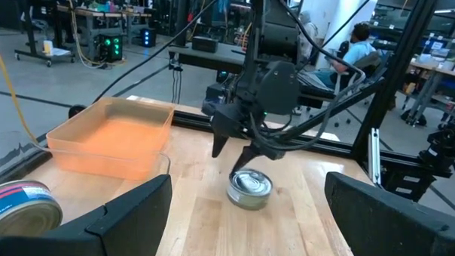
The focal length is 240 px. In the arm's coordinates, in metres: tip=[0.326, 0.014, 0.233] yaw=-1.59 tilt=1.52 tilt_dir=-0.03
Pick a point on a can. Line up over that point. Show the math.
Can: pixel (248, 191)
Where the gripper would land: below the picture
Gap right in the picture ≈ 0.066 m
Gap up in the picture ≈ 0.279 m
Picture right, in the arm's axes = (cos(yaw), sin(yaw)) = (cos(-1.59), sin(-1.59)) = (-0.019, -1.000)
Picture up, in the arm's axes = (-sin(yaw), cos(yaw)) = (1.000, -0.019)
Move = gap right × picture right + gap up × picture up = 0.066 × (-0.019, -1.000) + 0.279 × (1.000, -0.019) = (0.278, -0.071) m
Target = tip + move = (0.326, 0.014) + (0.278, -0.071) = (0.604, -0.057) m
Length of the move = √(0.278² + (-0.071)²) = 0.287 m
Lined up already (within 0.02 m)? 0.287 ≥ 0.02, so no
